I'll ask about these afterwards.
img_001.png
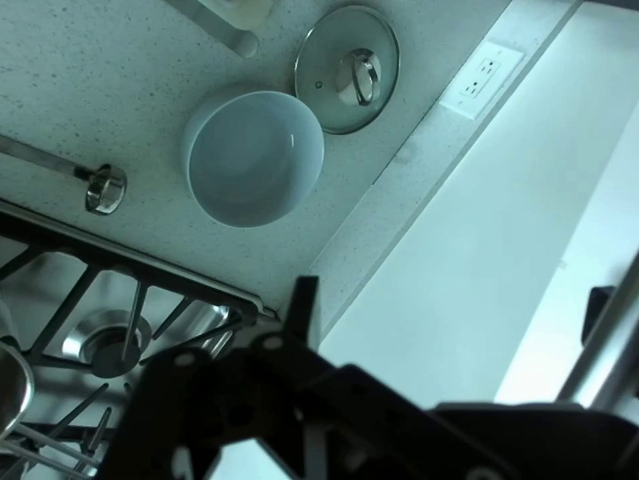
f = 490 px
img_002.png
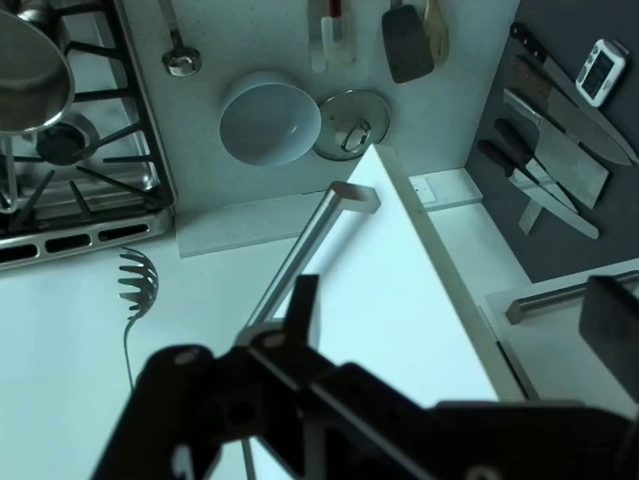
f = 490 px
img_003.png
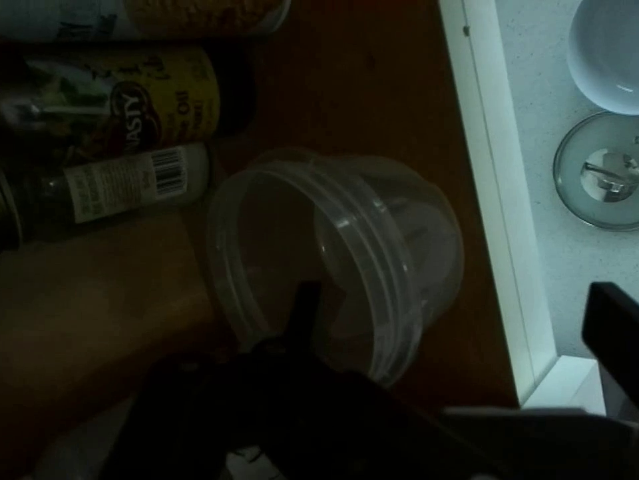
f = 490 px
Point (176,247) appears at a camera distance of 41.6 centimeters.
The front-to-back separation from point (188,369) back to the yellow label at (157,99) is 15.0 centimeters.
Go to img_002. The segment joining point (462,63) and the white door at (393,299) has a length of 75.9 centimeters.
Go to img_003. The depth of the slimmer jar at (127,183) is 31.5 centimeters.
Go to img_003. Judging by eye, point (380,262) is 17.7 centimeters from the camera.
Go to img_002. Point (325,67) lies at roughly 85.0 centimeters from the camera.
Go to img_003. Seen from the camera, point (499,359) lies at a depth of 23.5 centimeters.
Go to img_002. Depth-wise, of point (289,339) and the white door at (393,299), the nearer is point (289,339).
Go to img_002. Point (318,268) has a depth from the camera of 38.3 centimeters.
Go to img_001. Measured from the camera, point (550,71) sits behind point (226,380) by 57.4 centimeters.
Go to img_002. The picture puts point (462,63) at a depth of 91.7 centimeters.
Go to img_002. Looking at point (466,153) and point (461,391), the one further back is point (466,153).
